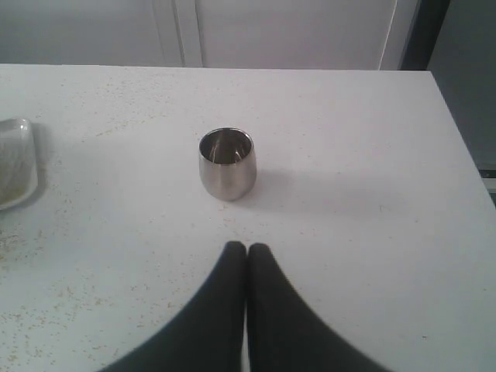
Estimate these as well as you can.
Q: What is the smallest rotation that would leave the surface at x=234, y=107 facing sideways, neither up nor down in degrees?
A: 90
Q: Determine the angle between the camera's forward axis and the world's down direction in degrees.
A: 41
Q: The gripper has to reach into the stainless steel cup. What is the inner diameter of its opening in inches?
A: 2.4
